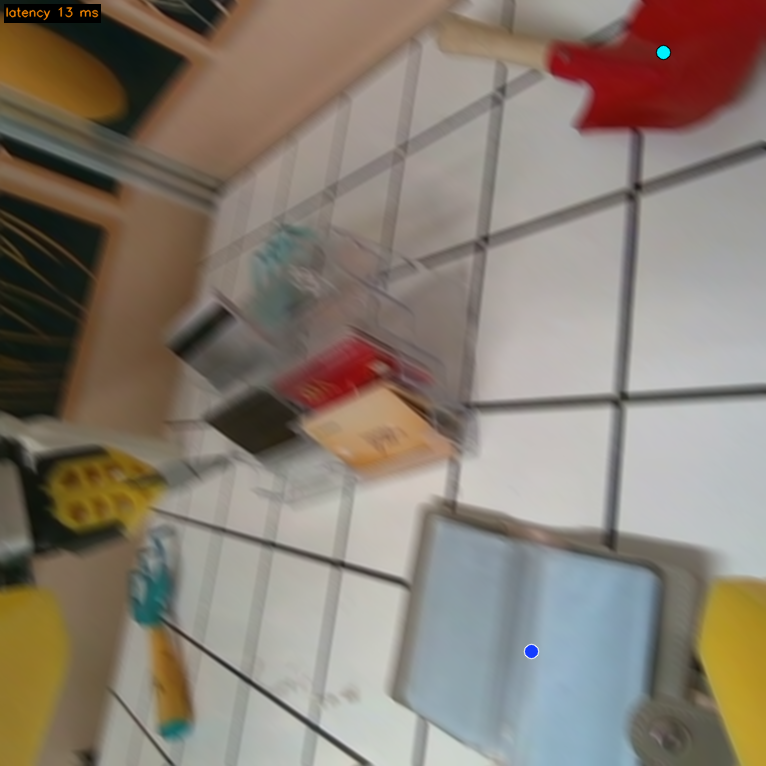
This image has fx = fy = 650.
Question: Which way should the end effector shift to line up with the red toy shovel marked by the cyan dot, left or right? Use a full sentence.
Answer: To grasp the red toy shovel marked by the cyan dot, the jaws have to slide right.

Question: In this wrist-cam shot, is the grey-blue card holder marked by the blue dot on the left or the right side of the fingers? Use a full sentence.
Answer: In the photo, the grey-blue card holder marked by the blue dot is found to the right of the gripper.

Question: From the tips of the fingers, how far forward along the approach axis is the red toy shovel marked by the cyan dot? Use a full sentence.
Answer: In the gripper's forward direction, the gap from the tips to the red toy shovel marked by the cyan dot measures 10.5 inches.

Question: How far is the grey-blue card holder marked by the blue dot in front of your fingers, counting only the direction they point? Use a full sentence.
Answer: Along the tool axis, the grey-blue card holder marked by the blue dot sits beyond the tool tip by 5.0 inches.

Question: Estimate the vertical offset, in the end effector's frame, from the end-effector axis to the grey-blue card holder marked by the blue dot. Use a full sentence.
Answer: Looking through the wrist camera, the vertical separation between the gripper's forward line and the grey-blue card holder marked by the blue dot is 6.1 inches down.

